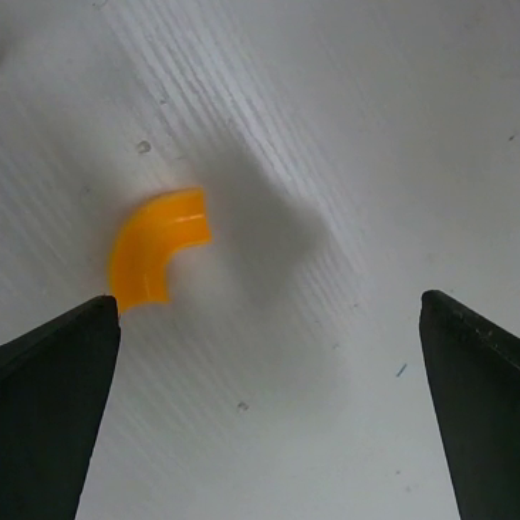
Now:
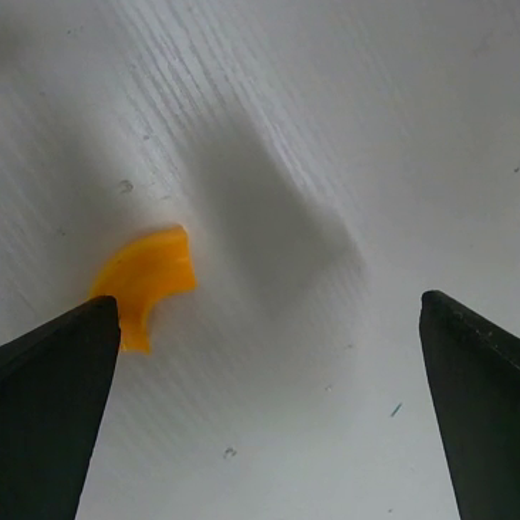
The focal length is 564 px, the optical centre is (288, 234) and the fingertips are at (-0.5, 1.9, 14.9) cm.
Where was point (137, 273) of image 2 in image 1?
[156, 228]
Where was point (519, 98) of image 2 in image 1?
[510, 70]
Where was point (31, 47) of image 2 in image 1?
[61, 16]
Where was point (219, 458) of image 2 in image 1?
[232, 413]
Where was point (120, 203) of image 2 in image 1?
[138, 163]
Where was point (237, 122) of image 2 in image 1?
[246, 93]
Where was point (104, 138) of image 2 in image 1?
[125, 102]
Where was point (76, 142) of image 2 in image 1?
[99, 105]
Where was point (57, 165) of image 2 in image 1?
[82, 127]
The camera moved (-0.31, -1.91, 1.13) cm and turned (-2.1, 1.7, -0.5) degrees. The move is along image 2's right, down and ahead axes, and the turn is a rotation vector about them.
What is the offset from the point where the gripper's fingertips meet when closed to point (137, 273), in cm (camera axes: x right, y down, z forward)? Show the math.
Same point in image 1: (156, 228)
Lens distortion: small
With the camera's turn undone = (156, 228) rotated by (2.1, -1.7, 0.5) degrees = (138, 206)
Shift in y = 206 - 273 = -67 px
Pixels from centre = 206 - 234 = -28 px
Depth = (focal length · move down - pixels from centre · move ahead) / shift = (564 · (-1.91) - (-28) · 1.13) / (-67) = (-1077.24 - (-31.64)) / (-67) = -1045.6 / (-67) = 15.6 cm
Right of the camera = (x - centre x) · depth / focal length = (137 - 288) · 15.6 / 564 = -4.2 cm
Down from the camera = (y - centre y) · depth / focal length = (273 - 234) · 15.6 / 564 = 1.1 cm
From the fingertips = (right, down, depth) - fingertips = (-4.2, 1.1, 15.6) - (-0.5, 1.9, 14.9) = (-3.7, -0.8, 0.7) cm
Would closing now pinch that exact spot? maybe
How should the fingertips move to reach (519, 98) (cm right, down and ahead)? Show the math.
Same point in image 1: (510, 70)
Lens distortion: small
With the camera's turn undone = (510, 70) rotated by (2.1, -1.7, 0.5) degrees = (495, 51)
Shift in y = 51 - 98 = -47 px
Pixels from centre = 51 - 234 = -183 px
Depth = (focal length · move down - pixels from centre · move ahead) / shift = (564 · (-1.91) - (-183) · 1.13) / (-47) = (-1077.24 - (-206.79)) / (-47) = -870.45 / (-47) = 18.5 cm
Right of the camera = (x - centre x) · depth / focal length = (519 - 288) · 18.5 / 564 = 7.6 cm
Down from the camera = (y - centre y) · depth / focal length = (98 - 234) · 18.5 / 564 = -4.5 cm
From the fingertips = (right, down, depth) - fingertips = (7.6, -4.5, 18.5) - (-0.5, 1.9, 14.9) = (8.1, -6.4, 3.6) cm
Would closing now pinch that exact spot? no
